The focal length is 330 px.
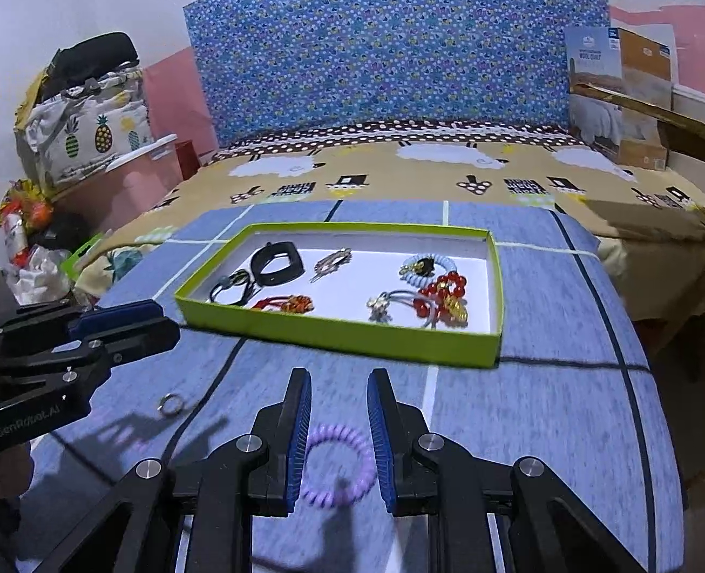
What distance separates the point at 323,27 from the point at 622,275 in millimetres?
1379

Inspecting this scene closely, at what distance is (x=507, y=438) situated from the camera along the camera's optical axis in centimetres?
17.0

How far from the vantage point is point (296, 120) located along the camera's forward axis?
136.5 centimetres

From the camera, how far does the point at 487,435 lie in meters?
0.17

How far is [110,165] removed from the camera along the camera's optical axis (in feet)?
2.78

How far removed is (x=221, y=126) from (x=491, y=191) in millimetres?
1336

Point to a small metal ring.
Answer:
[170, 404]

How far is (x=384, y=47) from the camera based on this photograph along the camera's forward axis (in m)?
1.12

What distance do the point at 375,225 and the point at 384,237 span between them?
0.01 meters

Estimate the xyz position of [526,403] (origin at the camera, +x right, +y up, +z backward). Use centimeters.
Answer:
(11.4, -7.5, -18.6)

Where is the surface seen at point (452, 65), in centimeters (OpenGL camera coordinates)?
(42.4, 91.7, -111.6)

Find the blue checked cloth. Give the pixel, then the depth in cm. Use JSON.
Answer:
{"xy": [528, 420], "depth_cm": 17.6}

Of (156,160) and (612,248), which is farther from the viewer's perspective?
(156,160)

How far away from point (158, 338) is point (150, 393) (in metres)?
0.11

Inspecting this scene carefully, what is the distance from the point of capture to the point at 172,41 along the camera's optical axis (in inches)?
44.57

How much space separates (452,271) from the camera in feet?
0.89

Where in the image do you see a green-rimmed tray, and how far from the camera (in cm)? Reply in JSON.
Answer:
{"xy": [339, 336], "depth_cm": 23.4}

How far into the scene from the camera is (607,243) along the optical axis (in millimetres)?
461

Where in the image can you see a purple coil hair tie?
[337,466]

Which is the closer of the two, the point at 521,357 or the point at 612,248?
the point at 521,357
